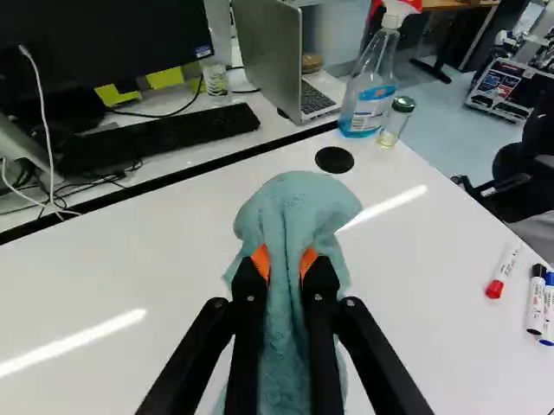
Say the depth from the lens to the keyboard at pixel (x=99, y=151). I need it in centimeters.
45.4 centimeters
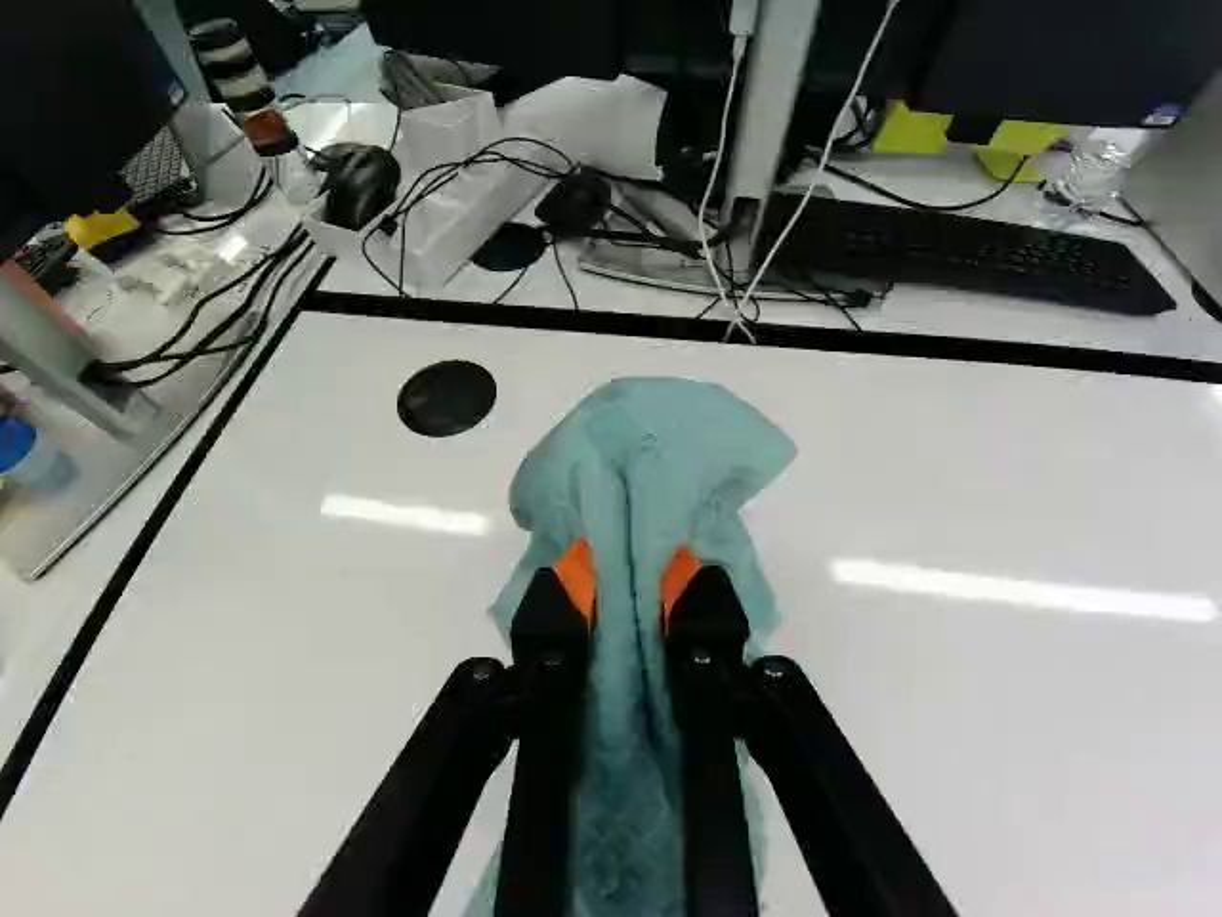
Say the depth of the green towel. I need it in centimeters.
14.2 centimeters
